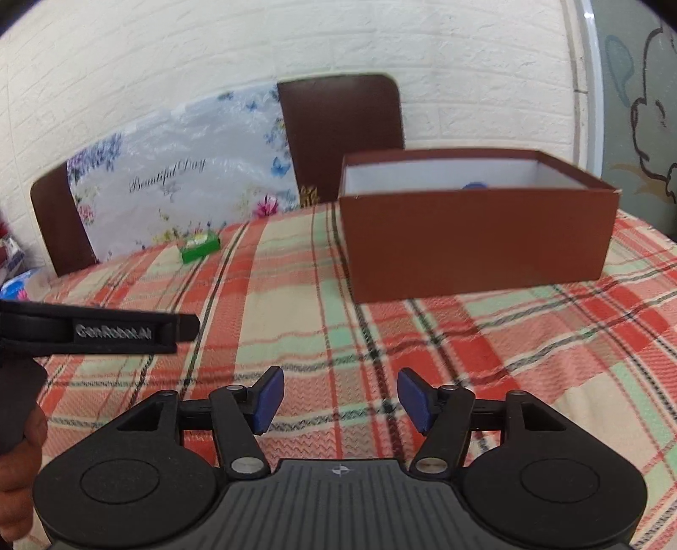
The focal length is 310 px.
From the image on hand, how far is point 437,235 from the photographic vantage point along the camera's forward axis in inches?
9.62

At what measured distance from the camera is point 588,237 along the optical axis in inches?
9.26

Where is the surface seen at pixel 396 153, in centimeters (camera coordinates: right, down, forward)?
(7.0, -18.6, 37.1)

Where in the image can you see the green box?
(199, 246)

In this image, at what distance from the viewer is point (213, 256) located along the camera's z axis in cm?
42.5

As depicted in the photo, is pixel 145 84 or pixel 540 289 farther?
pixel 145 84

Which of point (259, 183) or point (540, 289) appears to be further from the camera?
point (259, 183)

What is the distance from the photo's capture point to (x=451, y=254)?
25.5cm

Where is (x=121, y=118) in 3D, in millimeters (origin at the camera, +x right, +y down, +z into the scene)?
(-431, -351, 423)

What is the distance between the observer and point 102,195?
1.551 feet

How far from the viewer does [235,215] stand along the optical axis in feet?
1.800

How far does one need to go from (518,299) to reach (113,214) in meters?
0.696

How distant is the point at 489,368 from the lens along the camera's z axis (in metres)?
0.198

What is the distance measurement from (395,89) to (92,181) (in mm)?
618

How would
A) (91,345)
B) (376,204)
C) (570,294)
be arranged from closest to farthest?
(91,345) → (376,204) → (570,294)

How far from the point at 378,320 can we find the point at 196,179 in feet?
1.466

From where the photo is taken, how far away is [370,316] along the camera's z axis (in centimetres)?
27.3

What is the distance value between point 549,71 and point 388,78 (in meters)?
0.416
